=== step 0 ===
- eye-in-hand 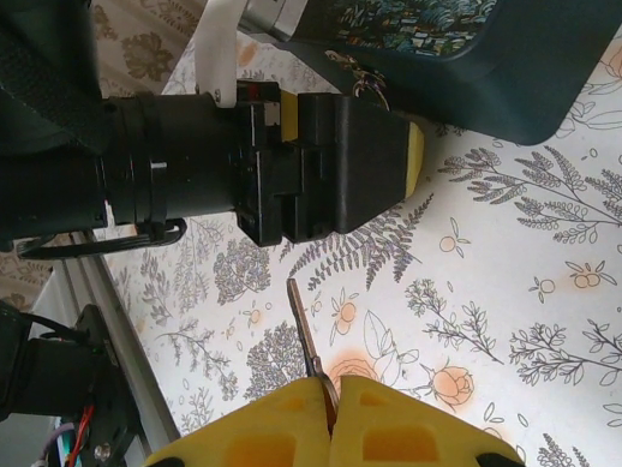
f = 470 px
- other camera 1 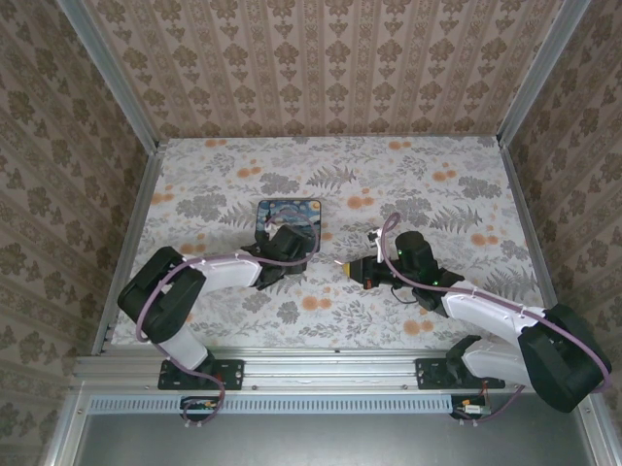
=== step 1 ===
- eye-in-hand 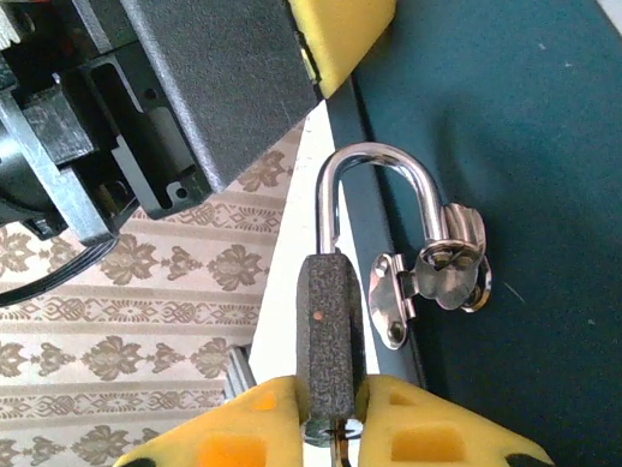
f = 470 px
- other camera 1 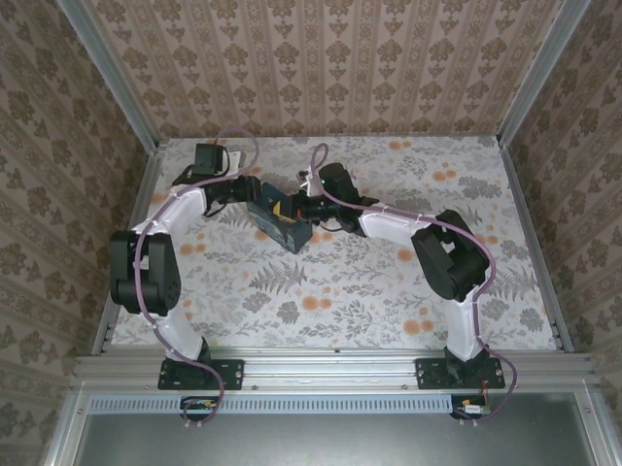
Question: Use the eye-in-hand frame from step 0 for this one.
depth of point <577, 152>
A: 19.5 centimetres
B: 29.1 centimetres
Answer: A: 19.5 centimetres

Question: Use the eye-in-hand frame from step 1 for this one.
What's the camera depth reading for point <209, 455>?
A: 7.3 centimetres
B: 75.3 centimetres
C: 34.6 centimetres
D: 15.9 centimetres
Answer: A: 7.3 centimetres

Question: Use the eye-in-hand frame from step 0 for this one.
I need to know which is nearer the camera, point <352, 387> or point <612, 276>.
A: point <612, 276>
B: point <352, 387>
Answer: B: point <352, 387>

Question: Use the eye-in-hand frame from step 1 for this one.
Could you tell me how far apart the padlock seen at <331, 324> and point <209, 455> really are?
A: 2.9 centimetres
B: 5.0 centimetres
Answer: A: 2.9 centimetres

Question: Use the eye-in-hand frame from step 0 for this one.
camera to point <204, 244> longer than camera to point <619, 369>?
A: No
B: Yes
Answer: B: Yes

